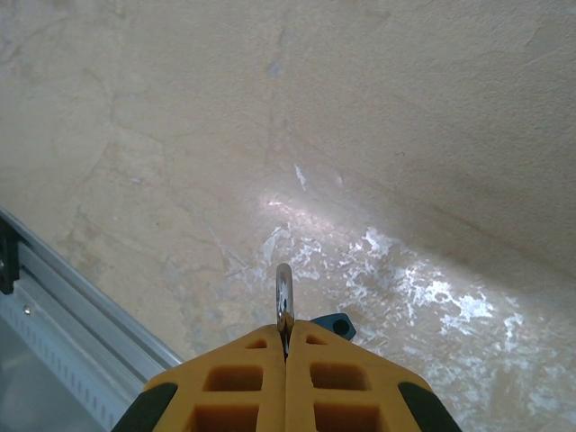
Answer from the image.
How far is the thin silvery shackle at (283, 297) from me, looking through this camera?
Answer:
0.095 m
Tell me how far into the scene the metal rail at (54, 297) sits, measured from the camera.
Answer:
0.302 m
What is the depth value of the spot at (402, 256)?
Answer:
0.132 m
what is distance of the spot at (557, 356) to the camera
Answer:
0.112 m
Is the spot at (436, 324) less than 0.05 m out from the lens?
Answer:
nope
